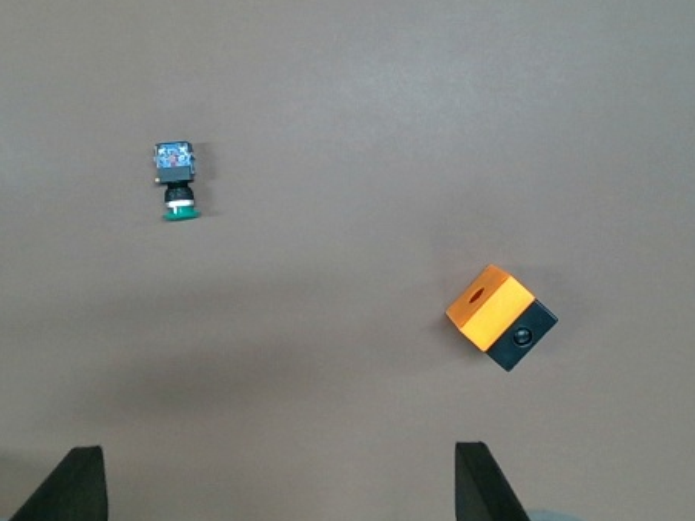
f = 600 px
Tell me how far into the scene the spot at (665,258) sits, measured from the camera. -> Close to 652 mm.
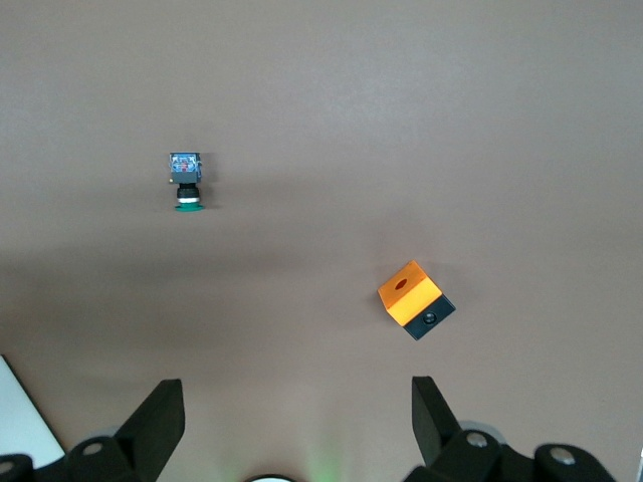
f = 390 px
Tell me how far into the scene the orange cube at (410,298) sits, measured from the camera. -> Close to 520 mm.
